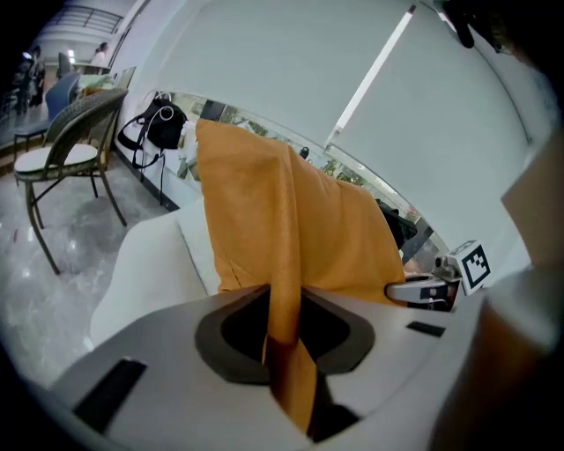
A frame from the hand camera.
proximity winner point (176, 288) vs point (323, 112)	point (176, 288)
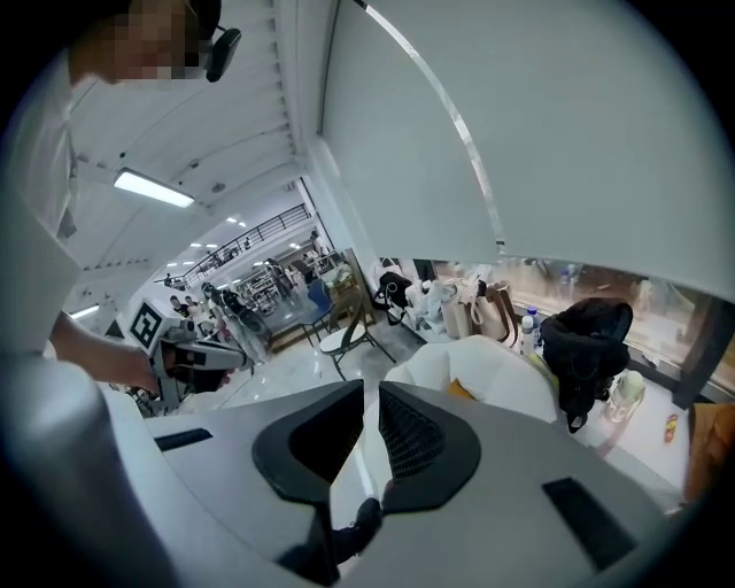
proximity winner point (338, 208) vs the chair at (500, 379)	the chair at (500, 379)
